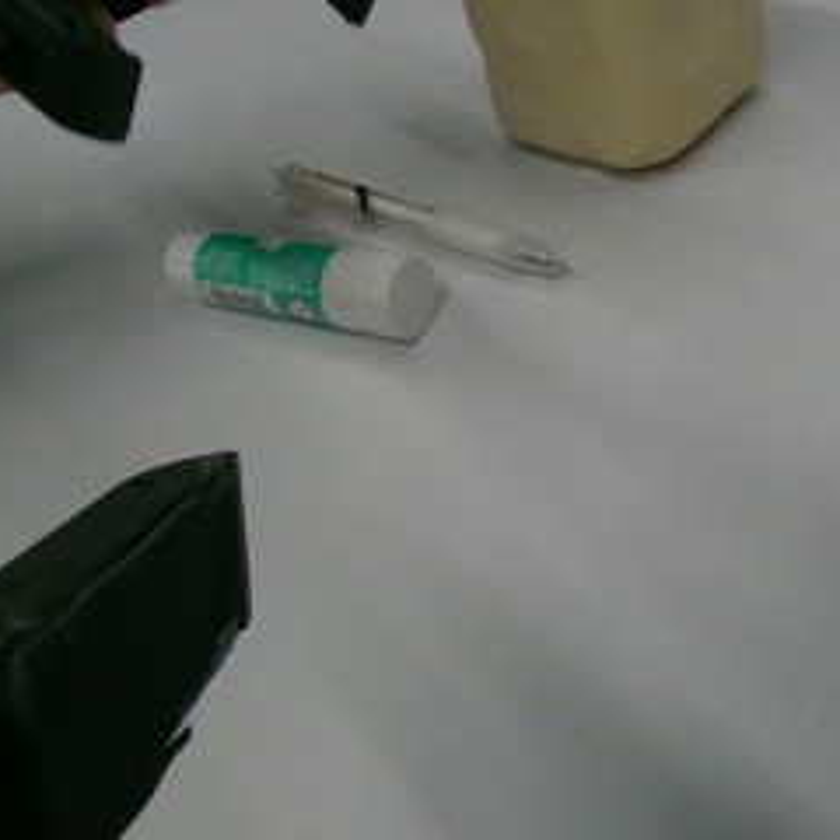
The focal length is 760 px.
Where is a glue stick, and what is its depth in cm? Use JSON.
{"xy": [344, 288], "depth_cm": 22.8}
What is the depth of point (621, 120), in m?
0.24
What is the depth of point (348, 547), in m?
0.20
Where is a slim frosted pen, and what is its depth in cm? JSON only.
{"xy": [313, 190], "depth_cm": 29.4}
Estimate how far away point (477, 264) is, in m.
0.26
